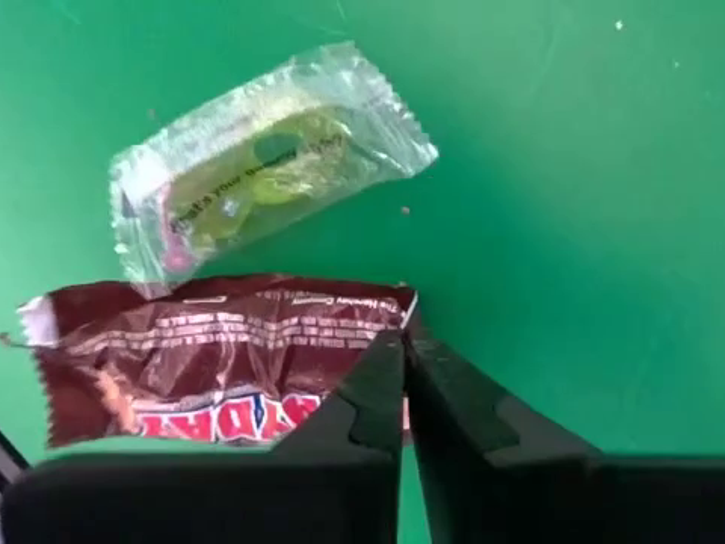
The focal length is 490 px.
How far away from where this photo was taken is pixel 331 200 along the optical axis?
0.117 metres

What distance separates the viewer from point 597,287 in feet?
0.388

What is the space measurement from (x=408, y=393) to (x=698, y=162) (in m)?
0.082

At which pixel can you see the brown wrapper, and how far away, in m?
[218, 370], 0.124 m

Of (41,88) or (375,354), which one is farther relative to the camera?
(41,88)

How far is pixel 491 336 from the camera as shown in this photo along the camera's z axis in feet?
0.411

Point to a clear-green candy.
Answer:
[263, 157]

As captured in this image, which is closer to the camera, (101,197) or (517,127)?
(517,127)

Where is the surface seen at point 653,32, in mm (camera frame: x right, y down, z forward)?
(62, -51, 104)

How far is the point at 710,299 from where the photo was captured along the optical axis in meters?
0.115

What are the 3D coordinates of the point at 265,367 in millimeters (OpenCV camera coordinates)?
(-24, 24, 123)

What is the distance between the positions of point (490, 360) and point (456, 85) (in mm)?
68

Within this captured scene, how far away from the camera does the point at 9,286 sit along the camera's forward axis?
0.145 m

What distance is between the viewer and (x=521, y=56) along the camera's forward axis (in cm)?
10.9

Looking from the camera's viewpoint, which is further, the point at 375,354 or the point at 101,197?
the point at 101,197

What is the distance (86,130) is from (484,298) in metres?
0.114

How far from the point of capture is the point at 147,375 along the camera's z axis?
125mm

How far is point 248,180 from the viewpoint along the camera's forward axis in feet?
0.363

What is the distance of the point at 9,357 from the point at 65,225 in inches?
1.95
